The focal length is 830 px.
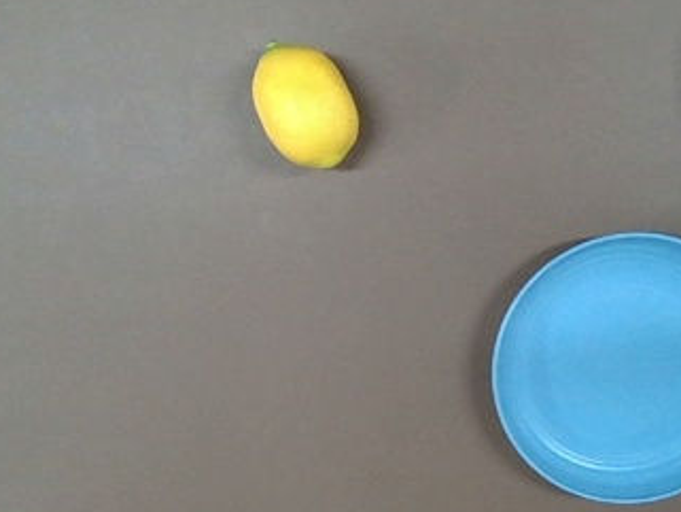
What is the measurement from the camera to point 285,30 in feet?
1.925

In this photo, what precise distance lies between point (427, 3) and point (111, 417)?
38.3 centimetres

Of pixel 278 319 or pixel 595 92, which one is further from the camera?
pixel 278 319

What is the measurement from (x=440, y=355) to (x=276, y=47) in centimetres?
24.6

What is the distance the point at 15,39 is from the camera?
0.602 m

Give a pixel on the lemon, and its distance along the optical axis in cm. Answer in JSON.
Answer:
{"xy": [306, 111], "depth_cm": 52.4}

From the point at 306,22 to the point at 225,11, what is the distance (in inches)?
2.25

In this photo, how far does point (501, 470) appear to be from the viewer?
2.006ft

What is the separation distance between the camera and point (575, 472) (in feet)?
1.955

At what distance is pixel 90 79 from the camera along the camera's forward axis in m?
0.601

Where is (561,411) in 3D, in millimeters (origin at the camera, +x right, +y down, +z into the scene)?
(163, 115, 596)

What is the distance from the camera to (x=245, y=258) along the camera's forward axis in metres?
0.608

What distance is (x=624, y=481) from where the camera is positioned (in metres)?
0.592

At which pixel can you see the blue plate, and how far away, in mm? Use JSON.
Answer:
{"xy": [631, 366], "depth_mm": 588}

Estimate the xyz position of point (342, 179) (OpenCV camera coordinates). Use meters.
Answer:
(0.002, -0.054, 0.596)

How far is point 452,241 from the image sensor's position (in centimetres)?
59.4

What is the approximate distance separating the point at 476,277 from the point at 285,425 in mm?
182

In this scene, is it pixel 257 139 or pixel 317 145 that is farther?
pixel 257 139

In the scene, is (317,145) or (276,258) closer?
(317,145)
